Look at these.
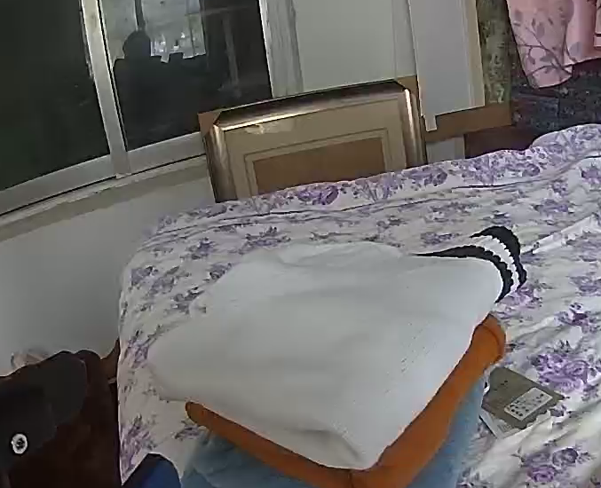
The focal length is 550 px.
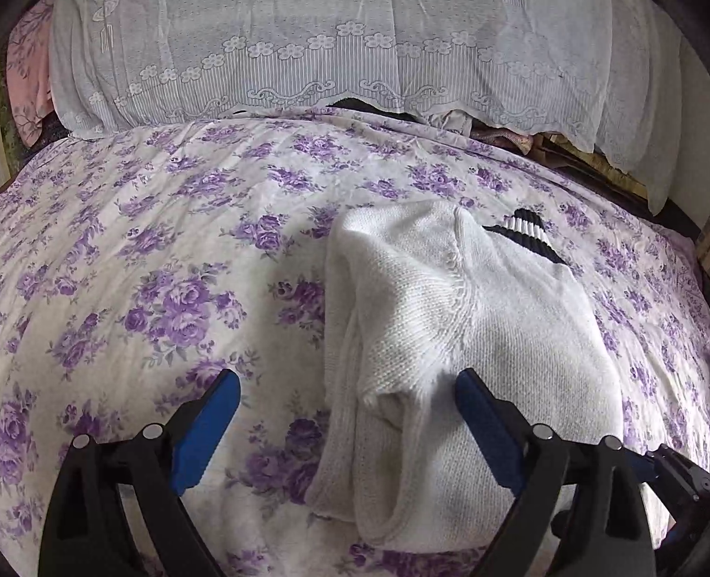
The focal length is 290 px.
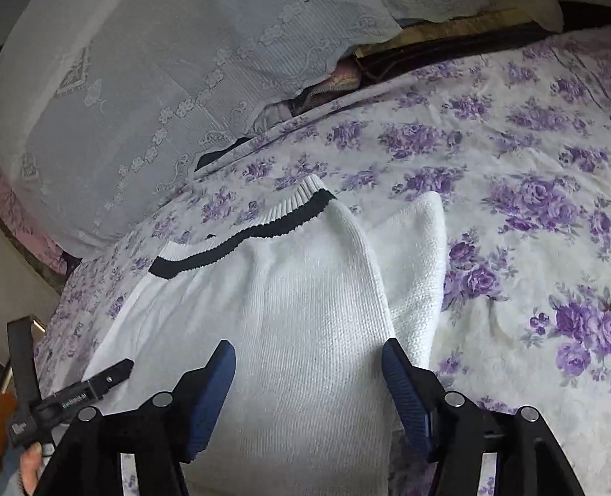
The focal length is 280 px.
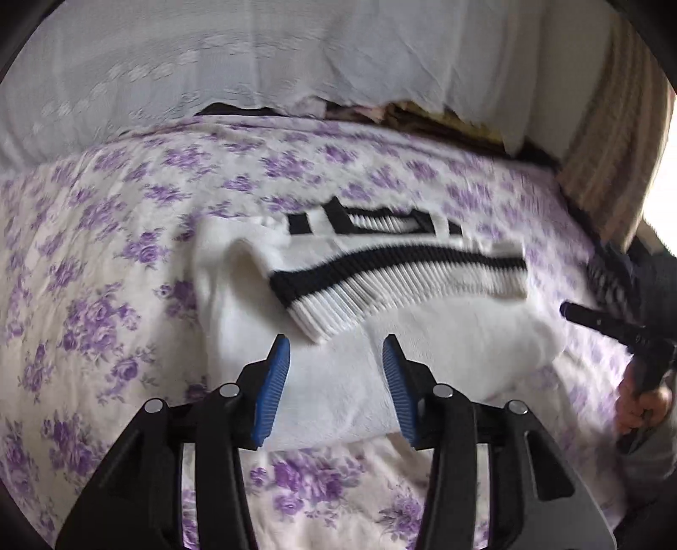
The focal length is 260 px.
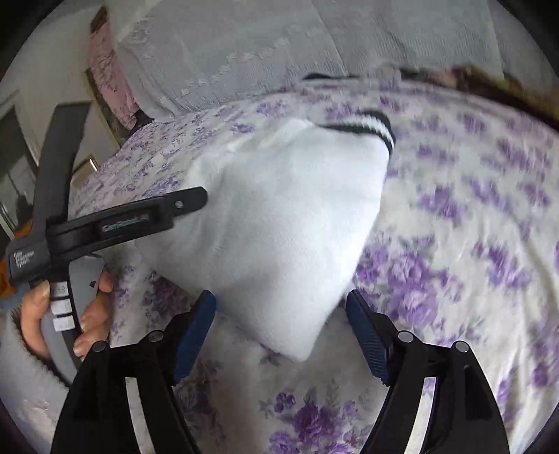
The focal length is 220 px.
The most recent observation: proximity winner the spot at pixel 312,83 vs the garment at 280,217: garment at 280,217
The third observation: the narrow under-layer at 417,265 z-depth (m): 0.13
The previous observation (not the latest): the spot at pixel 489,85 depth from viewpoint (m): 0.49
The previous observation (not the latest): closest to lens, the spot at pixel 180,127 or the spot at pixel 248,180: spot at pixel 248,180
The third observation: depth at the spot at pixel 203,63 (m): 0.49
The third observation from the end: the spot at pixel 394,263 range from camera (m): 0.15
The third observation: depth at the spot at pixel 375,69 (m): 0.46
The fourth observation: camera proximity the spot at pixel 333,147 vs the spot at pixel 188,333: spot at pixel 188,333
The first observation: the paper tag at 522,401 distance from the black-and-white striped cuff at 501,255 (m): 0.12
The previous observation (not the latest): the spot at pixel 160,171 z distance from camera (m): 0.28
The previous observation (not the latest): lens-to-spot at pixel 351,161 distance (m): 0.40
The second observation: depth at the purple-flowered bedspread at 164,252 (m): 0.17
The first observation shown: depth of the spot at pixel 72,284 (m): 1.68
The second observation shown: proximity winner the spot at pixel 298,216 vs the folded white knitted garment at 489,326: folded white knitted garment at 489,326
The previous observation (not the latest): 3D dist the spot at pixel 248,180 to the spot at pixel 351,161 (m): 0.17
